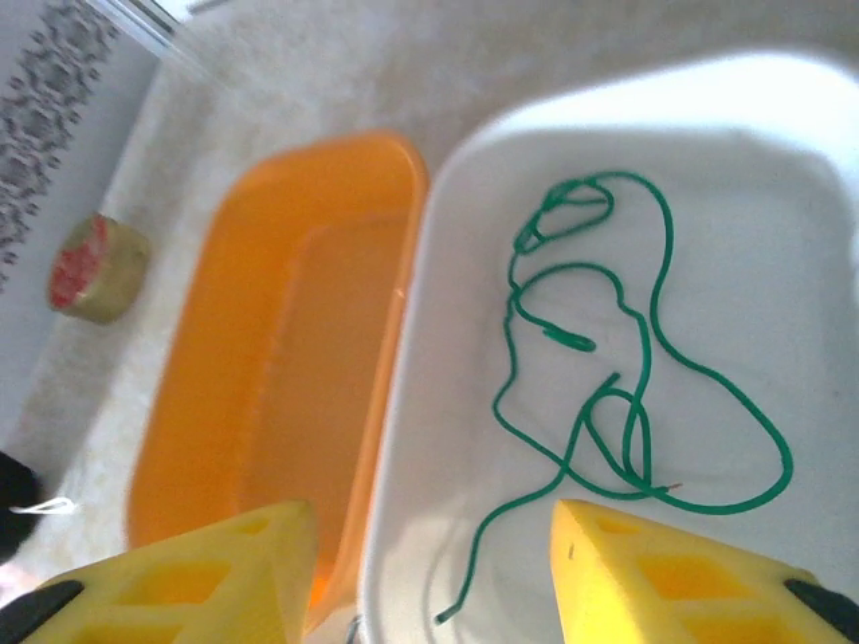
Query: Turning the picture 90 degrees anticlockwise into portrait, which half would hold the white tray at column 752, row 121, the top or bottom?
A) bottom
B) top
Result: B) top
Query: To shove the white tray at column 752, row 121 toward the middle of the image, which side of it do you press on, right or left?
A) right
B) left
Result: A) right
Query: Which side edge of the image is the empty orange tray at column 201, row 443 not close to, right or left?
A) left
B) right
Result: B) right
